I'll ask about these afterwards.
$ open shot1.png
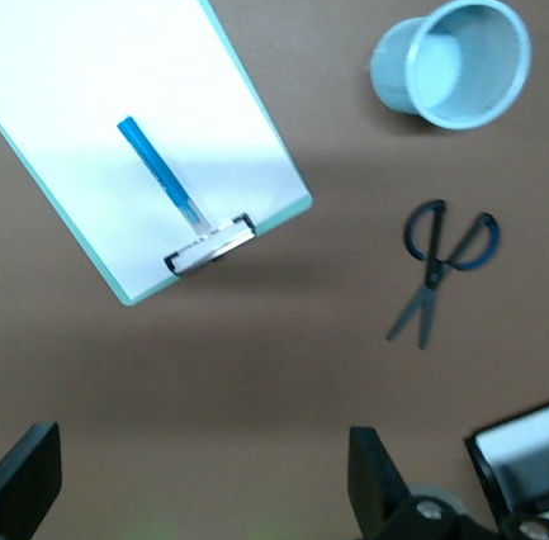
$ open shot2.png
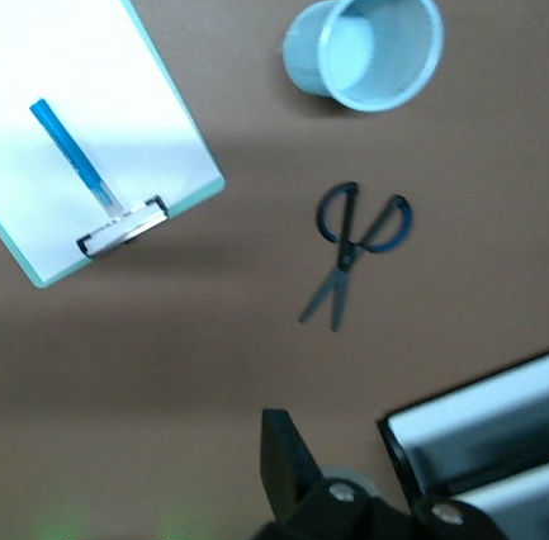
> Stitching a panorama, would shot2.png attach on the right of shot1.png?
yes
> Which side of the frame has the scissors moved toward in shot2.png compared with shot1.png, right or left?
left
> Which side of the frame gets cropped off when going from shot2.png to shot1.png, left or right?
right
